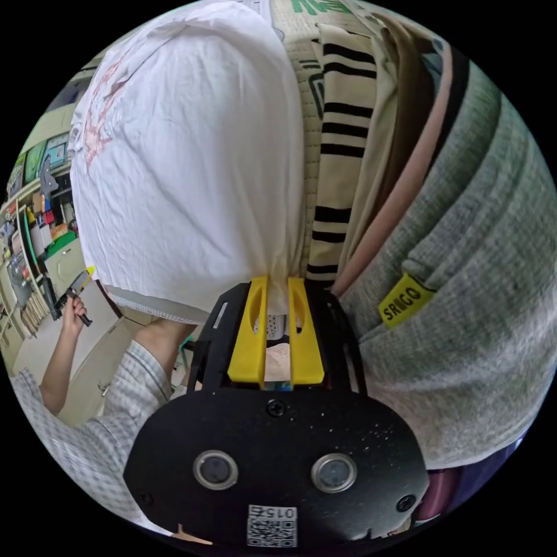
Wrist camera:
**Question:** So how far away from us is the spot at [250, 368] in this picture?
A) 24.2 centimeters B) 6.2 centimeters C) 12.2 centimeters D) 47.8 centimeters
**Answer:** B

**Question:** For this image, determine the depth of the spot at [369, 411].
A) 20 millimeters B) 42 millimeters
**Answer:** B

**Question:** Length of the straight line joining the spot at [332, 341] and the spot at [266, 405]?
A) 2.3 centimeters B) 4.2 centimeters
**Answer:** B

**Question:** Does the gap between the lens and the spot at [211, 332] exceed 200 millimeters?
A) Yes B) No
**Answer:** B

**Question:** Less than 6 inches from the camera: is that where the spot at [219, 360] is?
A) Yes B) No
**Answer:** A

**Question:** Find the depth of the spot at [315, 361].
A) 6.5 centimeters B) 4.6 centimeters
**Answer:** A

